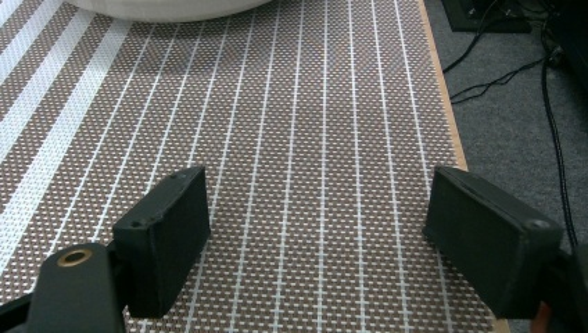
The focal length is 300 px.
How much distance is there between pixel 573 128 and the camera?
91.7cm

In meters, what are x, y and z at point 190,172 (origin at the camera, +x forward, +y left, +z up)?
(0.085, 0.029, -0.002)

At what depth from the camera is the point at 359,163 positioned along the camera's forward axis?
0.384ft

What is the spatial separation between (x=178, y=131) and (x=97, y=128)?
34 mm

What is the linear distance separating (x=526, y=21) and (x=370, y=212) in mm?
1473

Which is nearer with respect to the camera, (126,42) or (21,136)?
(21,136)

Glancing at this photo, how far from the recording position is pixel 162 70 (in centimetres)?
14.2

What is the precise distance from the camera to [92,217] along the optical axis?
106 mm

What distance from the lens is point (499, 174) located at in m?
0.843

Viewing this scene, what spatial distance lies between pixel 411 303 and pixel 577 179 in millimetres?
1055

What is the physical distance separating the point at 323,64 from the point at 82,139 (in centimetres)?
11.0

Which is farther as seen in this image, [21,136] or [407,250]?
[21,136]

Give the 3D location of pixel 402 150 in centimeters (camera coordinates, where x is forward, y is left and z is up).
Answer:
(12.0, -4.4, 0.7)

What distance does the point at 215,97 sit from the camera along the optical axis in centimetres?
13.3

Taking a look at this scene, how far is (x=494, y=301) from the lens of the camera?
0.218 ft

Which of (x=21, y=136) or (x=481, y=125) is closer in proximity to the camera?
(x=21, y=136)

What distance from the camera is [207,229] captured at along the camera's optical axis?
0.333ft

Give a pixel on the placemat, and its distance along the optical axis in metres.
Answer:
[291, 139], 0.123 metres
